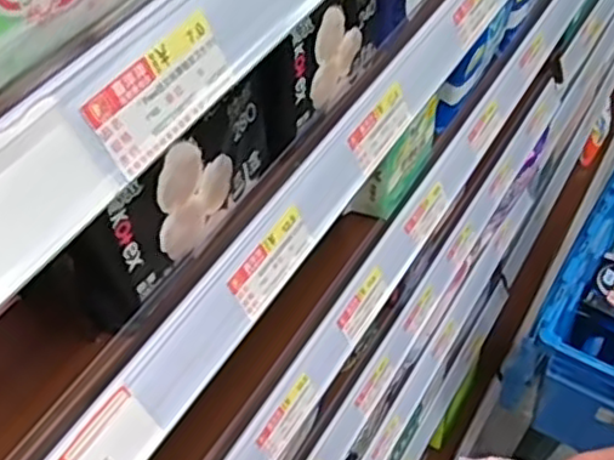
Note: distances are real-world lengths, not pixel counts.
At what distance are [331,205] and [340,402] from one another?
32.1cm

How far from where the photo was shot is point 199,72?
0.961 ft

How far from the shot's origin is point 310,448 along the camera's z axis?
0.69m

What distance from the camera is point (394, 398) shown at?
0.91 meters

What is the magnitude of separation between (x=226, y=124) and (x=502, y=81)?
49.0 cm

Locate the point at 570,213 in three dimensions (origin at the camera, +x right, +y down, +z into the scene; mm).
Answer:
(673, -42, 1904)

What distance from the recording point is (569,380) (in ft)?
3.28

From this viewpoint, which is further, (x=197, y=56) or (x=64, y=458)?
(x=64, y=458)

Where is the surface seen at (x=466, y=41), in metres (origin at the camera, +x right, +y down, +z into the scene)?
(0.119, -0.138, 0.568)

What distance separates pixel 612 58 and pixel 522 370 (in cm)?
90.0

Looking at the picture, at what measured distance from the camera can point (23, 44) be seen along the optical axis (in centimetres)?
24.4

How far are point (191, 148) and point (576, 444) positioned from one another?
39.24 inches

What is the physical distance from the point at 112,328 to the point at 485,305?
104.9cm

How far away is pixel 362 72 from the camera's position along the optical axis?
1.552ft

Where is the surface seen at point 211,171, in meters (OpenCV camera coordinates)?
(-0.043, -0.026, 0.365)

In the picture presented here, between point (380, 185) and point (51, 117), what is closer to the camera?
point (51, 117)

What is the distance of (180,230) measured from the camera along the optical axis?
1.172 feet

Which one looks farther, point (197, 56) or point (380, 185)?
point (380, 185)

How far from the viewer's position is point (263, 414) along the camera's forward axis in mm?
532

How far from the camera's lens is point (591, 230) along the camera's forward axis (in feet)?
3.61

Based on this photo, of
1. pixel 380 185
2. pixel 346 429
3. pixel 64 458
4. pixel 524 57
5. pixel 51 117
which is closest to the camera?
pixel 51 117

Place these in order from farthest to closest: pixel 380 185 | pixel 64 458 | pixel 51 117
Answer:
pixel 380 185 > pixel 64 458 > pixel 51 117

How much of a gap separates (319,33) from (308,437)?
0.40 metres
